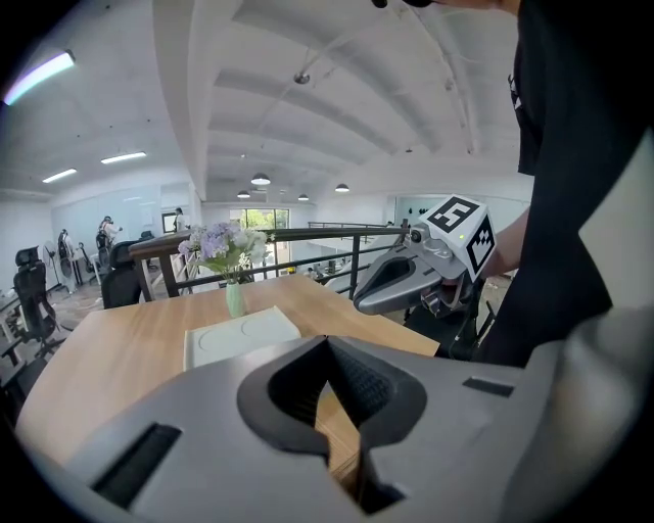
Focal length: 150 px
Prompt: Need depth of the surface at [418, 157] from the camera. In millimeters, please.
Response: ~4062 millimeters

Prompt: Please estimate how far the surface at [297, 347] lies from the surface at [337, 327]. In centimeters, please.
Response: ~40.5 centimeters

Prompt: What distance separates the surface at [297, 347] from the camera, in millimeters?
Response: ~91 millimeters

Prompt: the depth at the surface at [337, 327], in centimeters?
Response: ~46.3 centimeters

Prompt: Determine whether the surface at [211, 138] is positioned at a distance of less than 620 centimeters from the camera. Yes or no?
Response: yes

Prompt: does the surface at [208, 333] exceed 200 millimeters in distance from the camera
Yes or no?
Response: yes

